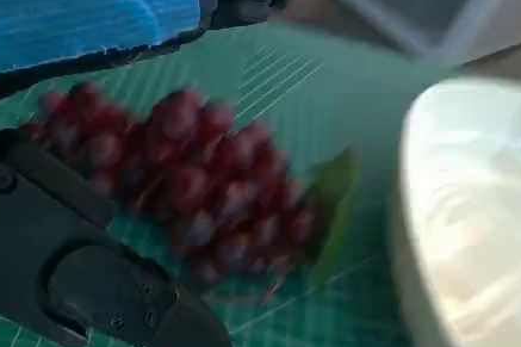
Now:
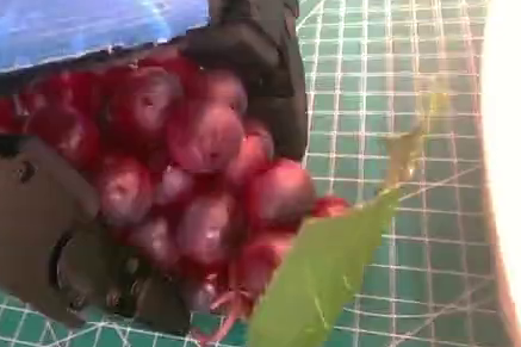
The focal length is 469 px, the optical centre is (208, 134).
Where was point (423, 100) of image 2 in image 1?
[344, 165]
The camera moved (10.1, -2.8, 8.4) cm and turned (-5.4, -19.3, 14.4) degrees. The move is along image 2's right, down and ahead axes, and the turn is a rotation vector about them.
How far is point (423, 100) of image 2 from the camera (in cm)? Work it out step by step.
Match in image 1: (344, 165)
Lens distortion: small
Corrected for the turn = (344, 165) rotated by (5.4, 19.3, -14.4) degrees = (539, 59)
Parallax in x = 539 − 423 = 116 px
Pixels from centre = 539 − 208 = 331 px
Depth = (focal length × move right − pixels from centre × move ahead) ÷ parallax = (469 × 10.1 − 331 × 8.4) ÷ 116 = (4736.9 − 2780.4) ÷ 116 = 1956.5 ÷ 116 = 16.9 cm
